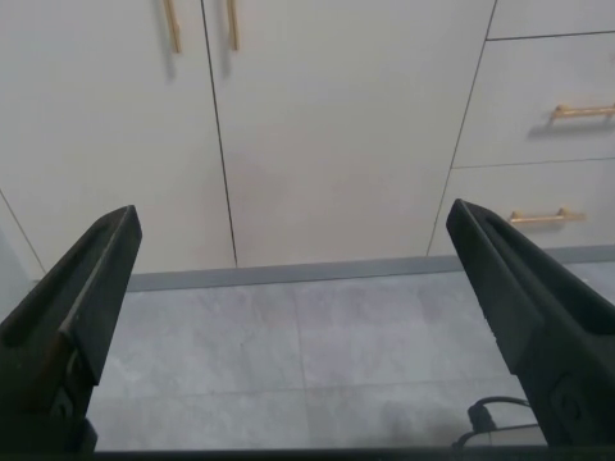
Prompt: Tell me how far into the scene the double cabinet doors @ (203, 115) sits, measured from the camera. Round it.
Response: 65 centimetres

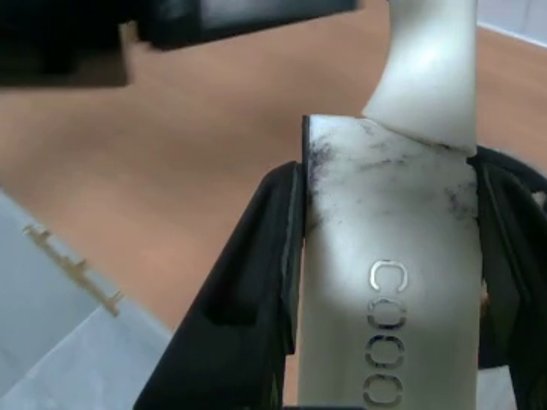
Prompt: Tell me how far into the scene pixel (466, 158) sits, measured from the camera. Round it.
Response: 12 centimetres

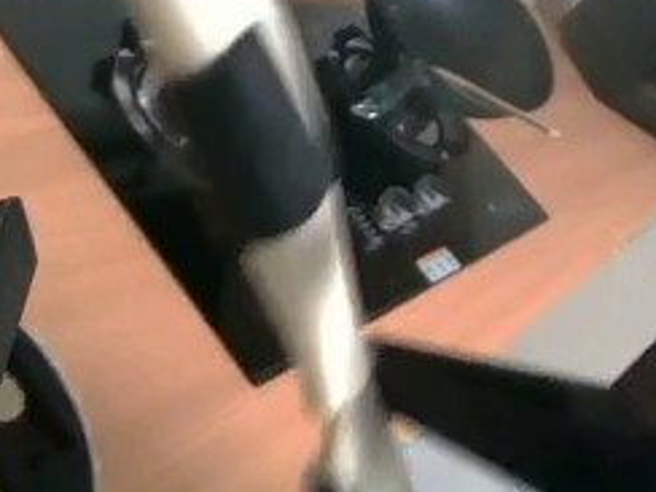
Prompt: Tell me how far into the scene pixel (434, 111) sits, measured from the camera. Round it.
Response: 91 centimetres

